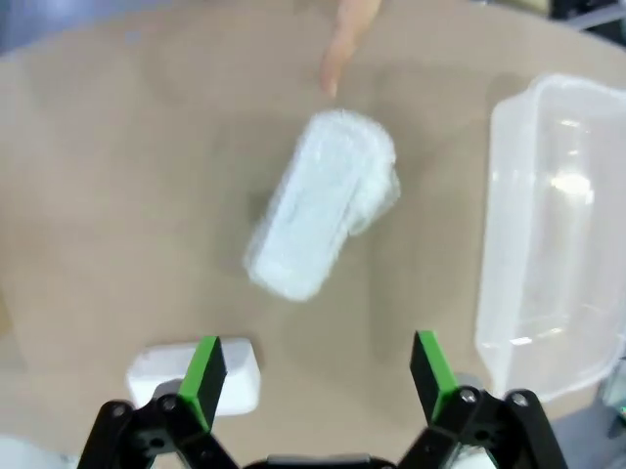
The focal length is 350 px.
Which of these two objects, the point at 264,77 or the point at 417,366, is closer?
the point at 417,366

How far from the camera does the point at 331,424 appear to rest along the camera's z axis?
16.45 inches

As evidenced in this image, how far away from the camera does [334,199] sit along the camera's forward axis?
26.1 centimetres

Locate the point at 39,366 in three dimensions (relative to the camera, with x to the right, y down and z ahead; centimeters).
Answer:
(-39.0, 17.6, 37.8)

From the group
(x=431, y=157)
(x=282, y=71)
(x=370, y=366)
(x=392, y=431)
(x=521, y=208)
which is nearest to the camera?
(x=521, y=208)

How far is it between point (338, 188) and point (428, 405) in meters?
0.179

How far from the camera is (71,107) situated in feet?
0.979

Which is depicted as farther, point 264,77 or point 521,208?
point 264,77

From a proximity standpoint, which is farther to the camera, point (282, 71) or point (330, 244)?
point (282, 71)

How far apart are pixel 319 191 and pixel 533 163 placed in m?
0.173

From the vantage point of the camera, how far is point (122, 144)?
31.5 cm

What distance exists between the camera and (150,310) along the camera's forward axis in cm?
36.4

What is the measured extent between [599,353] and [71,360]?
685mm

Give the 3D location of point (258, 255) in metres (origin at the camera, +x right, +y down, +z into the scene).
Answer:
(-0.043, 0.010, 0.278)

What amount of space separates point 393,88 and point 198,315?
30.8 cm

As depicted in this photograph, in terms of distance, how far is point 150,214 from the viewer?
0.336m

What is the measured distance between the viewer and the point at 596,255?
0.353 meters

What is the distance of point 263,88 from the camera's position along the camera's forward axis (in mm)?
311

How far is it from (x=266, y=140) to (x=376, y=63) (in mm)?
130

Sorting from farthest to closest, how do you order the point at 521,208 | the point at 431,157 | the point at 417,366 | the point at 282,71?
the point at 431,157, the point at 282,71, the point at 521,208, the point at 417,366

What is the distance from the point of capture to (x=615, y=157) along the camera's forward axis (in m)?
0.301

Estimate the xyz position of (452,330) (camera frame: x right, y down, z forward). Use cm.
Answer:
(16.4, 10.3, 39.2)

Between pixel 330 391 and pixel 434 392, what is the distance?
327mm
